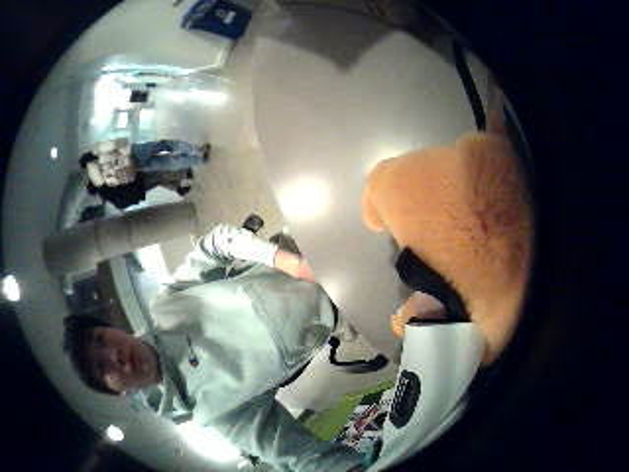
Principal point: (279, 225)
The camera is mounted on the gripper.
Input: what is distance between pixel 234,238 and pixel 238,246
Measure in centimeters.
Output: 2.5cm
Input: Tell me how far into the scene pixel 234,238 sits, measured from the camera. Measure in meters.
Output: 0.414m
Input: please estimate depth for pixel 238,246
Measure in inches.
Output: 16.0in
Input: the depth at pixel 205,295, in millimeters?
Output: 327mm
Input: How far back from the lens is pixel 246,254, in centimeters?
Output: 40.3cm
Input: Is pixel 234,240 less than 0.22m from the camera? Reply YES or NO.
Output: NO
